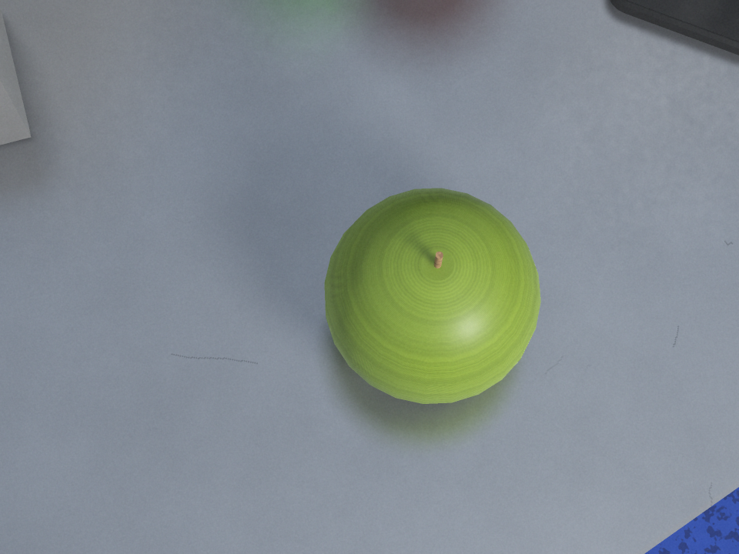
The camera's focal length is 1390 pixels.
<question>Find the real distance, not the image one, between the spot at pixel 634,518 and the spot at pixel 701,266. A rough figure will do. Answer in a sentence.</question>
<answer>A straight line from the spot at pixel 634,518 to the spot at pixel 701,266 would be 10 cm long.</answer>
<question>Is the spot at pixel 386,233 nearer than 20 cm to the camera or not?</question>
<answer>No</answer>
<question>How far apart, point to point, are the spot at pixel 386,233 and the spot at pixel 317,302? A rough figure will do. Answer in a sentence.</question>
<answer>The distance separating the spot at pixel 386,233 and the spot at pixel 317,302 is roughly 7 cm.</answer>
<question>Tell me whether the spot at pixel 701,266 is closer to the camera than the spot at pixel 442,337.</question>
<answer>No</answer>
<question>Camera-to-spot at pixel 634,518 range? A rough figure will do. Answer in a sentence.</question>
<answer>Measured from the camera, the spot at pixel 634,518 is 51 cm away.</answer>
